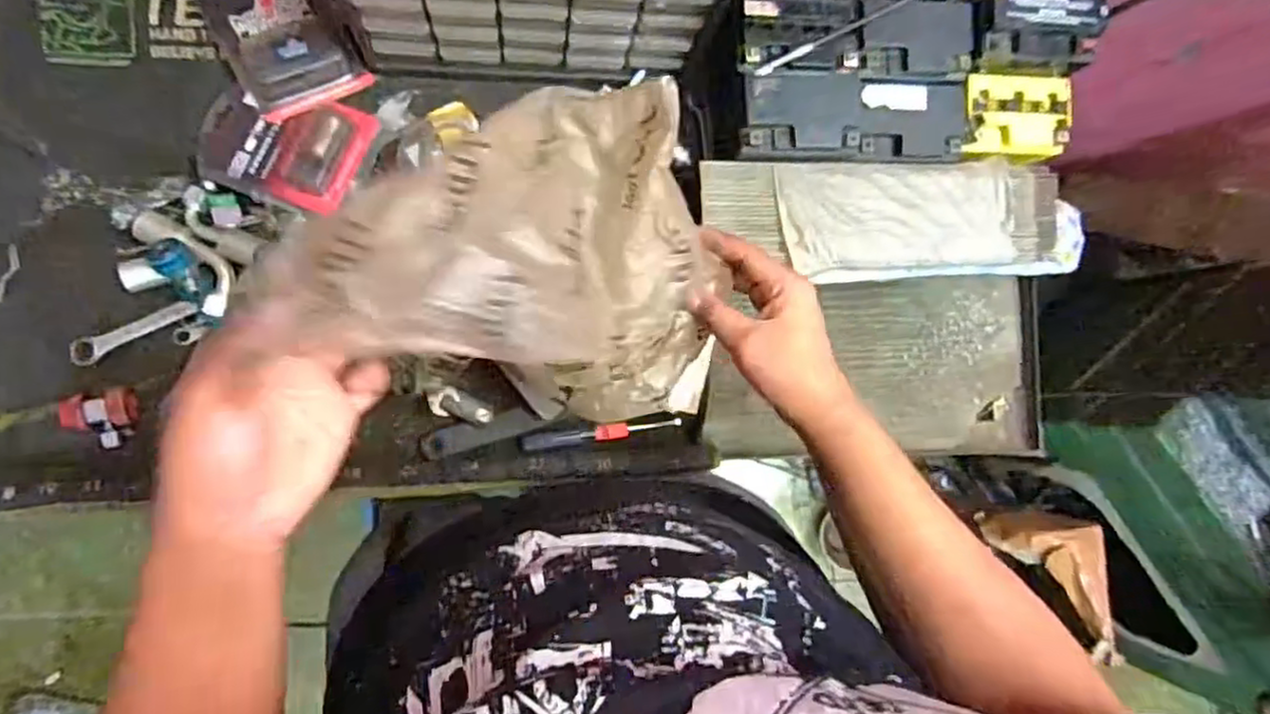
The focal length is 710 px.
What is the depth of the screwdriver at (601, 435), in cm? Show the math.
Opposite edges: (519, 444), (682, 424)
Actual size across the line of sight ~ 15.7 cm
Size in pixels = sqrt((682 - 519)**2 + (444 - 424)**2) = 164 px
Distance from the camera = focal length * actual size / size in pixels = 710 * 15.7 / 164 = 68.0 cm
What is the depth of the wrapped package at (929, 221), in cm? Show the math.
Opposite edges: (779, 223), (1079, 217)
Actual size across the line of sight ~ 28.6 cm
Size in pixels = sqrt((1079 - 779)**2 + (223 - 217)**2) = 300 px
Distance from the camera = focal length * actual size / size in pixels = 710 * 28.6 / 300 = 67.7 cm
